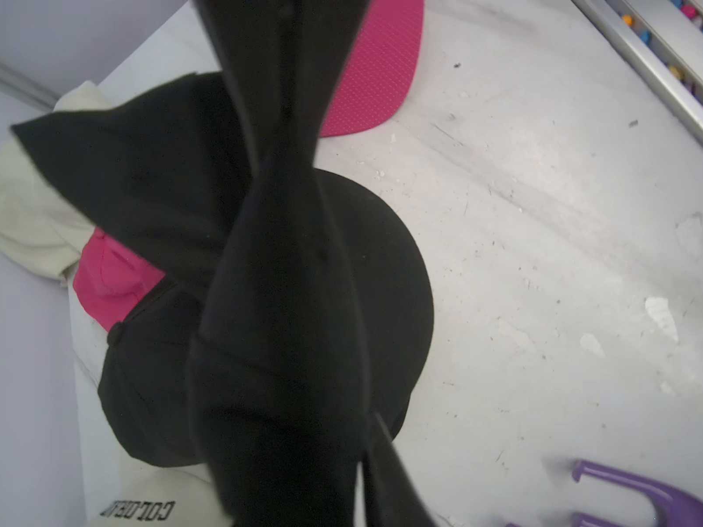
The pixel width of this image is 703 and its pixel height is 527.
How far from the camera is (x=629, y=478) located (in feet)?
0.683

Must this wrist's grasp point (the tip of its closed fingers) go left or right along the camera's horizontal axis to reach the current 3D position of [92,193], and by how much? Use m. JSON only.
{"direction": "left", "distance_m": 0.093}

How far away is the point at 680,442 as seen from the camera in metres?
0.206

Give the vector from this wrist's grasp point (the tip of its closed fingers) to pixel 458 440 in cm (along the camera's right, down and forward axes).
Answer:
(9.1, 8.5, 15.0)

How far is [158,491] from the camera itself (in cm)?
28.4

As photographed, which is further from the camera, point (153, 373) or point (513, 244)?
point (513, 244)

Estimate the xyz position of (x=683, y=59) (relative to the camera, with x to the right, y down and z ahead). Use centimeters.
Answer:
(25.6, -14.8, 23.9)

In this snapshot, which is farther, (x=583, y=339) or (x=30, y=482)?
(x=30, y=482)

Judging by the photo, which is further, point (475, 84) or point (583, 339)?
point (475, 84)

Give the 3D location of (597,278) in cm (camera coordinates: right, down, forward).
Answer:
(18.6, 1.0, 23.4)

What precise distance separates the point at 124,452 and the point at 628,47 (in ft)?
2.119

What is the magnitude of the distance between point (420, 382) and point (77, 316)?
0.498 meters

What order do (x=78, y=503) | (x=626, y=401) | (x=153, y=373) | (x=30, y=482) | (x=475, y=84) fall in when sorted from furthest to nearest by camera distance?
(x=78, y=503) → (x=30, y=482) → (x=475, y=84) → (x=626, y=401) → (x=153, y=373)

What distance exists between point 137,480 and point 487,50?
1.902ft

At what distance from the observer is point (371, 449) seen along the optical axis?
0.249 ft

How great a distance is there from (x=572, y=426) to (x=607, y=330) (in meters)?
0.070

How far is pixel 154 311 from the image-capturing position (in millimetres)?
200

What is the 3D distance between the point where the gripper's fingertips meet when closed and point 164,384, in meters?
0.153

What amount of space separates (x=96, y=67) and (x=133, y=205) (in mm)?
677

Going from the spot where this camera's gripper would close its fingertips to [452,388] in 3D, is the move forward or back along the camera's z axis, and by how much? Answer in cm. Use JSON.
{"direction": "forward", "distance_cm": 15.7}

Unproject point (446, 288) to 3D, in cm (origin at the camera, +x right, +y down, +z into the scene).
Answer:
(8.3, 2.1, 26.7)

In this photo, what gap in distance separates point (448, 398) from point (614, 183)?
206 mm

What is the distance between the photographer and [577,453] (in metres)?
0.222

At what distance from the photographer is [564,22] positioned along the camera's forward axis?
0.270 metres

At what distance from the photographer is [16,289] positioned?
1.319 ft

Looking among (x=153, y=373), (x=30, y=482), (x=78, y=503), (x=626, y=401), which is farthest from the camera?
(x=78, y=503)

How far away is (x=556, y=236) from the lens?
247 millimetres
